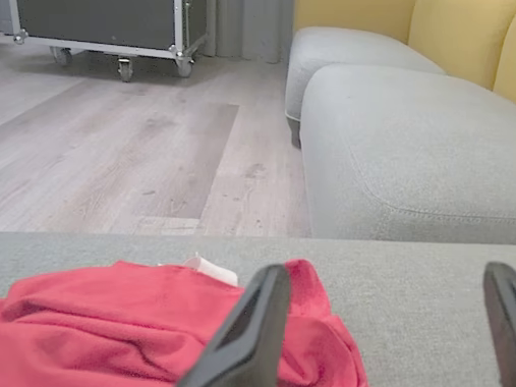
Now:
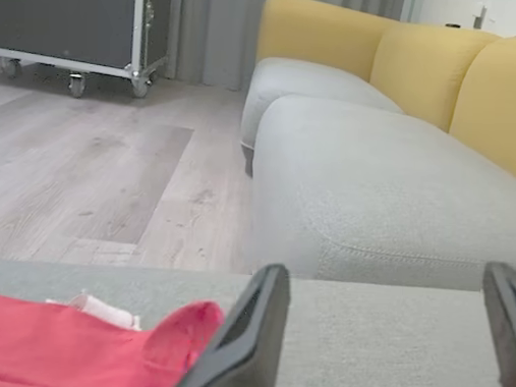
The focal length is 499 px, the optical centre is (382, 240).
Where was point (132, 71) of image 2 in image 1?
[176, 52]
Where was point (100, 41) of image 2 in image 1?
[143, 24]
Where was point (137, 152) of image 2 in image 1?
[189, 131]
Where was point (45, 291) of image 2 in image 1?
[148, 259]
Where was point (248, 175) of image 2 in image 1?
[296, 147]
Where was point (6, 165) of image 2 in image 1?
[71, 151]
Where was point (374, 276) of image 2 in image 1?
[432, 236]
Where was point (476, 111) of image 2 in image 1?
out of view
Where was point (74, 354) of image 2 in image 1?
[200, 306]
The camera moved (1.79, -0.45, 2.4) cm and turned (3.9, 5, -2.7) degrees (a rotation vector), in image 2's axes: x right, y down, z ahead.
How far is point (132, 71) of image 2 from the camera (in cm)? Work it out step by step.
Match in image 1: (176, 52)
Lens distortion: small
Corrected for the turn = (176, 52) rotated by (-3.9, -5, 2.7) degrees = (137, 73)
Shift in x = 137 - 132 = 5 px, too small to triangulate
Depth by eye ≈ 220.2 cm
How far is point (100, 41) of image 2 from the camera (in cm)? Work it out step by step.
Match in image 1: (143, 24)
Lens distortion: too large to triangulate
Depth by eye ≈ 212.4 cm
